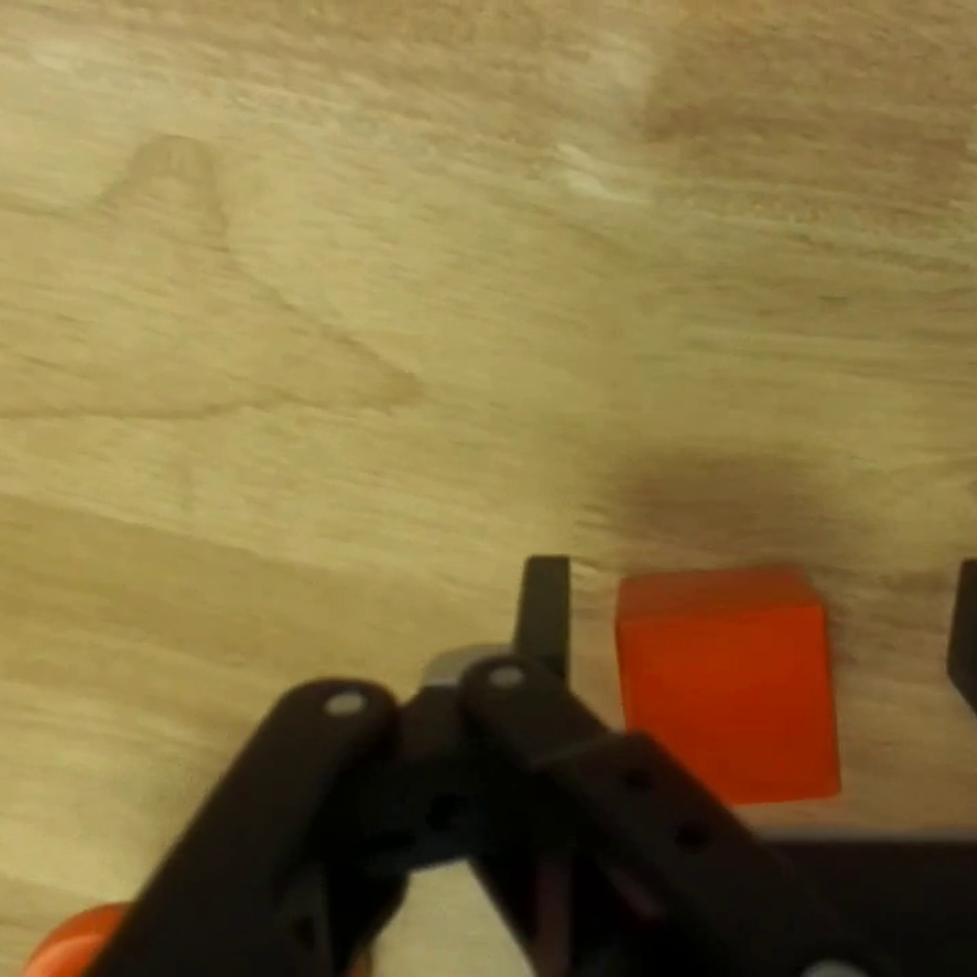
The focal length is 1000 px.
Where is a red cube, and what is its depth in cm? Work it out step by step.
Position in the image: (734, 699)
Opposite edges: (620, 696), (832, 678)
Apparent size = √((832 − 620)² + (696 − 678)²) = 213 px
Real size ≈ 3.3 cm
Depth = focal length × real size ÷ apparent size = 1000 × 3.3 ÷ 213 = 15.5 cm
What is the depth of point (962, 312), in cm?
17.2
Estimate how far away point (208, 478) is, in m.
0.18
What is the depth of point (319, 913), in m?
0.09
